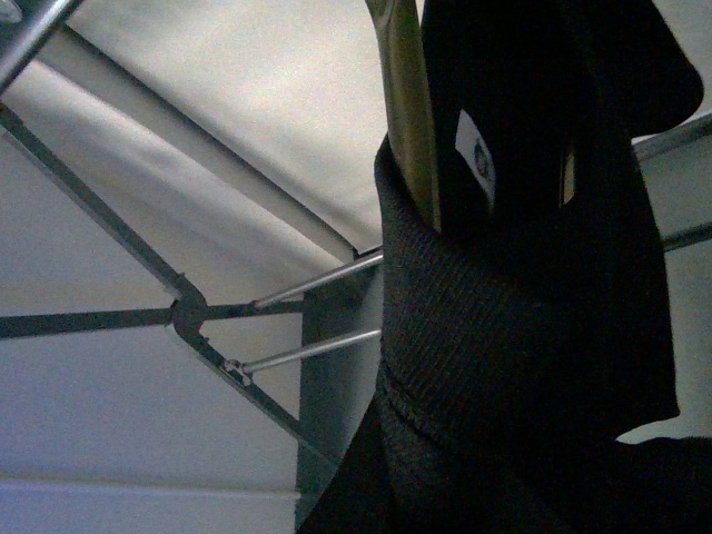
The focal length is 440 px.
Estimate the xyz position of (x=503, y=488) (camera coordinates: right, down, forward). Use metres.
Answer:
(0.020, 0.030, 0.061)

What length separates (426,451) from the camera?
0.211ft

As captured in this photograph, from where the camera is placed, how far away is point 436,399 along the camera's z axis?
65mm

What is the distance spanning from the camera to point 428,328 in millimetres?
66

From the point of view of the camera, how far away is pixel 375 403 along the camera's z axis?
7.4cm

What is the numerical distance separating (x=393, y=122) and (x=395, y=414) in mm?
50

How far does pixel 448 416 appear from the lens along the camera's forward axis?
64 millimetres

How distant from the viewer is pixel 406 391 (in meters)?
0.068

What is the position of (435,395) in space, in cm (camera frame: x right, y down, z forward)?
(1.2, 1.8, 6.5)

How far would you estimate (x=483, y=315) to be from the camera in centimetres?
6.2

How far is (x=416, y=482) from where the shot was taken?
6.5 centimetres

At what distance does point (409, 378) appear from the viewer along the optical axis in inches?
2.67

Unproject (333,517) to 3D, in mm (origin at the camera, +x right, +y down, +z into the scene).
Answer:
(-3, 32, 58)
